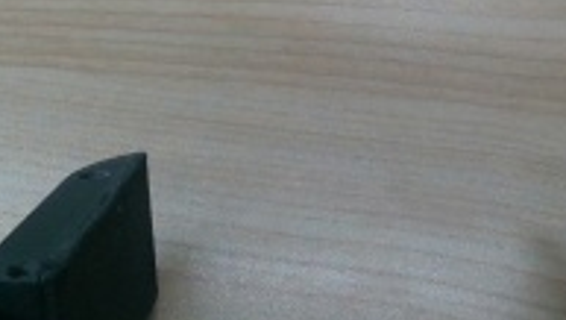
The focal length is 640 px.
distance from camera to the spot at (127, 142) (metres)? Around 0.119 m.
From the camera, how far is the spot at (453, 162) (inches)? Roughly 4.5 in.
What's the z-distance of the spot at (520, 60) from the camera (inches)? That's 4.9 in.
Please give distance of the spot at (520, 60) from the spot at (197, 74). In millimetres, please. I'd say 64 mm.
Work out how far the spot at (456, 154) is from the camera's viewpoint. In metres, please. That's 0.114 m.
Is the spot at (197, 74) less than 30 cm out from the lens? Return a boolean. True
